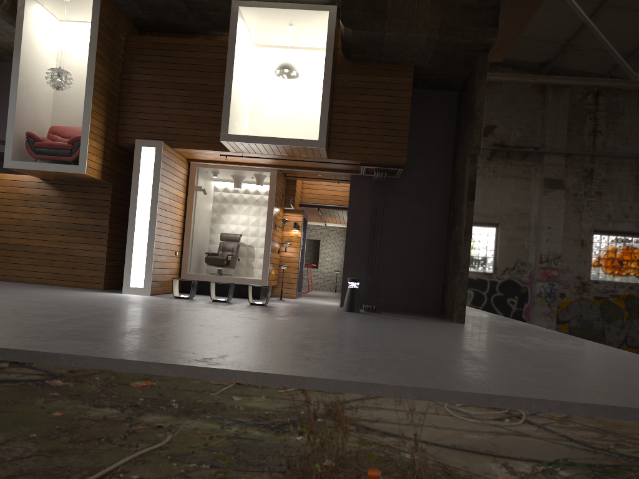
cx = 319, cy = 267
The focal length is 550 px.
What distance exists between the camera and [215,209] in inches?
565

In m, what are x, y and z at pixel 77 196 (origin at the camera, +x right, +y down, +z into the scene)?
(-5.06, -1.47, 11.56)

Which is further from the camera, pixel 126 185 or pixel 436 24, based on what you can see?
pixel 126 185

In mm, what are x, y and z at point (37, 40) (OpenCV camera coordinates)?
(-5588, -4502, 10962)

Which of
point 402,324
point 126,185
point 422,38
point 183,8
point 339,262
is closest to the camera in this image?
point 402,324

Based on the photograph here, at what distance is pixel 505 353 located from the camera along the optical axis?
6.30 meters

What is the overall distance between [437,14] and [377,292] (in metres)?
5.82

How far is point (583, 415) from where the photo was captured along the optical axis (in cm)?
385

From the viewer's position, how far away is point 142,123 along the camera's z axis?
37.7 feet

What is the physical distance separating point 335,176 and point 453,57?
392 cm

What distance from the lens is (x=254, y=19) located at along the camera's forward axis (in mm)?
10960

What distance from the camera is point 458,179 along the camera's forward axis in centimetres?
1149

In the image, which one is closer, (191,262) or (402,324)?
(402,324)

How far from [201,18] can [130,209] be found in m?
4.20

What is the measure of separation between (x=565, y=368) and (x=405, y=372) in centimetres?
201

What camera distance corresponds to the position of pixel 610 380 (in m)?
5.00

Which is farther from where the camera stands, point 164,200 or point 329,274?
point 329,274

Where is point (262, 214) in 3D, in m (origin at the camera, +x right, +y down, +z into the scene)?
(-1.48, -1.37, 14.29)

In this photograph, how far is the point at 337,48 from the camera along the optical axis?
11265 mm

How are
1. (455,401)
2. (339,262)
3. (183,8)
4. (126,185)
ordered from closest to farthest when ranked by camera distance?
1. (455,401)
2. (183,8)
3. (126,185)
4. (339,262)

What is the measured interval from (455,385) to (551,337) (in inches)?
227

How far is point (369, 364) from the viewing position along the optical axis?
4744 mm

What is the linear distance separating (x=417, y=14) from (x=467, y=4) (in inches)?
34.8
